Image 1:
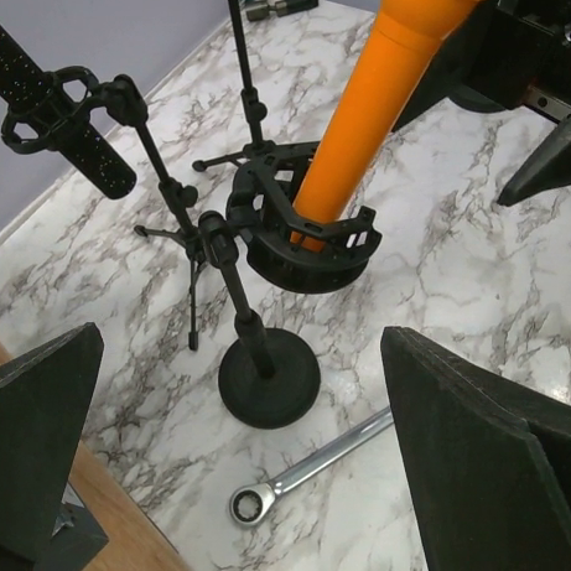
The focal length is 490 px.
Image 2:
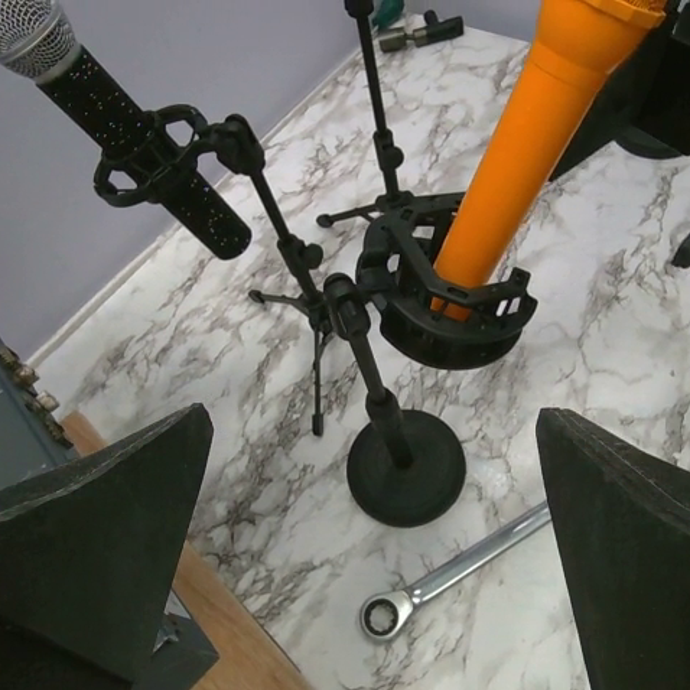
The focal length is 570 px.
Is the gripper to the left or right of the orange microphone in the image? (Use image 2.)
Left

